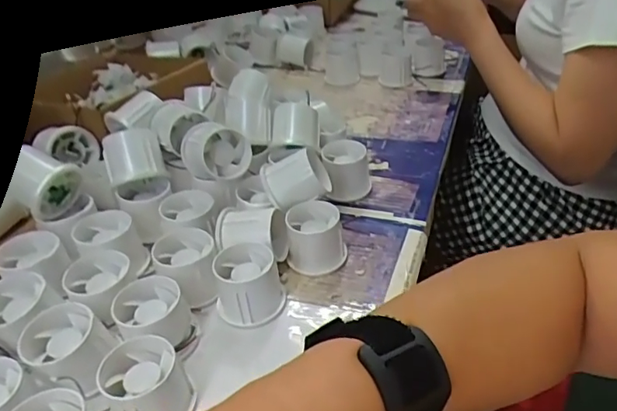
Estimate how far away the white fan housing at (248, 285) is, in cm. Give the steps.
Edge pixels: (250, 242), (250, 327)
True span ≈ 7.3 cm
Span in the image = 327 − 242 = 85 px
Focal length ≈ 510 px
Depth = focal length × true span ÷ span in the image = 510 × 7.3 ÷ 85 = 43.8 cm
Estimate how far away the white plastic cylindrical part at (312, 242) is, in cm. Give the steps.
Edge pixels: (316, 200), (316, 276)
True span ≈ 7.2 cm
Span in the image = 276 − 200 = 76 px
Depth = focal length × true span ÷ span in the image = 510 × 7.2 ÷ 76 = 48.3 cm
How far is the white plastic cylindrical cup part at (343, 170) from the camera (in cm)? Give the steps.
Edge pixels: (345, 138), (345, 202)
True span ≈ 7.2 cm
Span in the image = 202 − 138 = 64 px
Depth = focal length × true span ÷ span in the image = 510 × 7.2 ÷ 64 = 57.4 cm
